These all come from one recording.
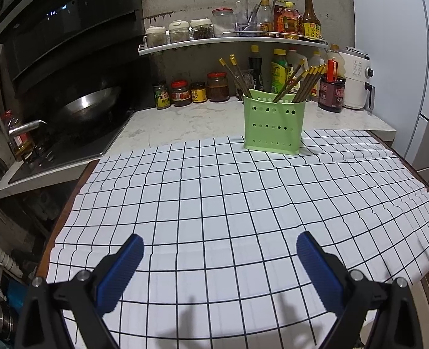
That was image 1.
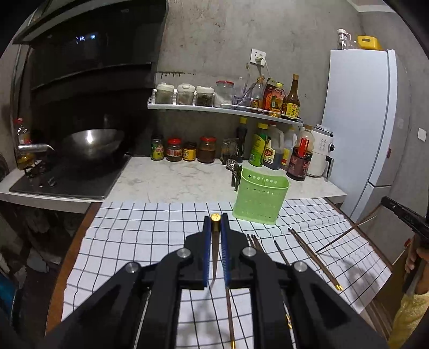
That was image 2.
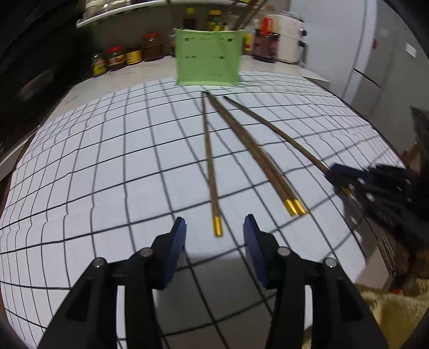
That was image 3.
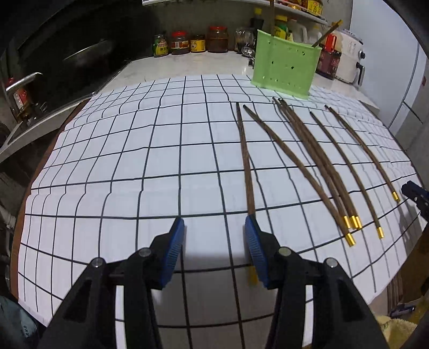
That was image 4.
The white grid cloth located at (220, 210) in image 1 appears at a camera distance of 31.8 centimetres.
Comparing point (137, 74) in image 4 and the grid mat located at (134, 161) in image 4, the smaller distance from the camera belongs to the grid mat located at (134, 161) in image 4.
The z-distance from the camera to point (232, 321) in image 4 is 9.3 centimetres.
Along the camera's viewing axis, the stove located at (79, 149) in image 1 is 58.9 centimetres out.
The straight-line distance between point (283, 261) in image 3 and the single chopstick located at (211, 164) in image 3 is 12.5 centimetres.
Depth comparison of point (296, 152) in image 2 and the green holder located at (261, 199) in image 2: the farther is point (296, 152) in image 2.
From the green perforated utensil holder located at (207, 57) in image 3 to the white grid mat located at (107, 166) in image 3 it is 28.1 centimetres.
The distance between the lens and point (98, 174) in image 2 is 58.4 centimetres.
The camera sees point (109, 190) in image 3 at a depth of 14.5 centimetres.
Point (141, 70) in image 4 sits 44.2 centimetres from the camera.
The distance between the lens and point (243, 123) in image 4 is 22.8 centimetres.
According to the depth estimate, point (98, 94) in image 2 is 59.9 centimetres from the camera.
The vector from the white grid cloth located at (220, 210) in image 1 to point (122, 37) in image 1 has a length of 83.2 centimetres.
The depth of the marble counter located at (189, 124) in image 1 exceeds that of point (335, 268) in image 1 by 57.0 centimetres.
